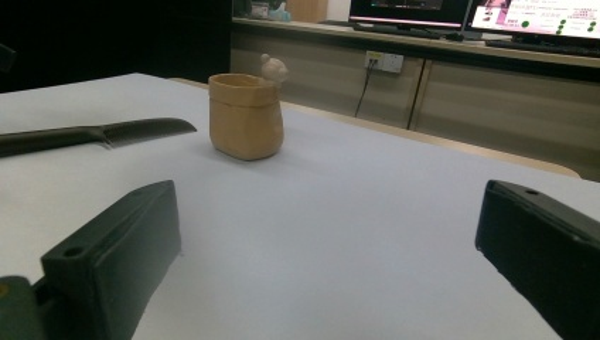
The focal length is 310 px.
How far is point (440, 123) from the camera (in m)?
1.424
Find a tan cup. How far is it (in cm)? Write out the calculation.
Location: (246, 122)
Opposite edges: (210, 116), (280, 116)
Size in pixels = 280 - 210 = 70 px
Real size ~ 7.5 cm
Distance = focal length * real size / size in pixels = 310 * 7.5 / 70 = 33.2 cm
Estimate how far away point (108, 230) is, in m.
0.061
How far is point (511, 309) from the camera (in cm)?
18.4
